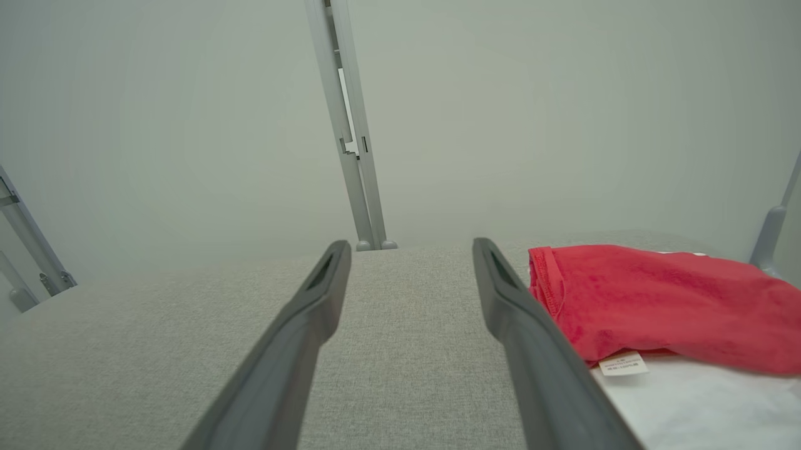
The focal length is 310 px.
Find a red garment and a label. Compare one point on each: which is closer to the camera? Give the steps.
Red garment: at (693, 305), depth ≈ 22.5 cm
Label: at (621, 364), depth ≈ 20.0 cm
Compare the depths: 20.0 < 22.5
Answer: label
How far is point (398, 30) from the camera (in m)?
0.61
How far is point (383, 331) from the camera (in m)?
0.30
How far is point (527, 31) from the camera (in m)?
0.59
